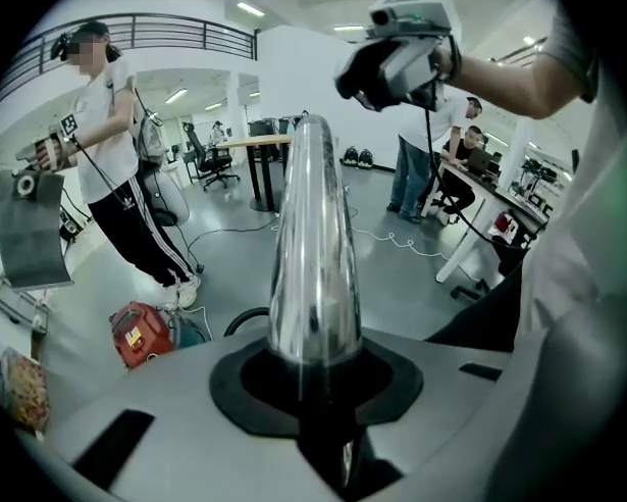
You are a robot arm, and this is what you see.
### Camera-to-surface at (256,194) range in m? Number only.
1.87

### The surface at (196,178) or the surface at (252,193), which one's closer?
surface at (252,193)

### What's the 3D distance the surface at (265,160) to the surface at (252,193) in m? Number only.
0.83

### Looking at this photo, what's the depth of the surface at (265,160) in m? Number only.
1.33

